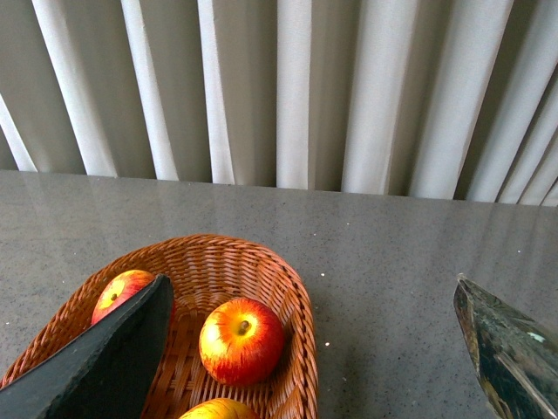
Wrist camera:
Question: For alignment with the apple basket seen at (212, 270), what lateral step should the arm take? No need to be exact. Reply in plain English.
Answer: Centering the tool tip on the apple basket calls for a sideways translation of 3 inches left.

Question: What advance is still needed to bring the fingertips level with the apple basket? No need to be exact. Reply in plain English.
Answer: Along the gripper's pointing direction, the apple basket lies ahead of the fingertips by 10 inches.

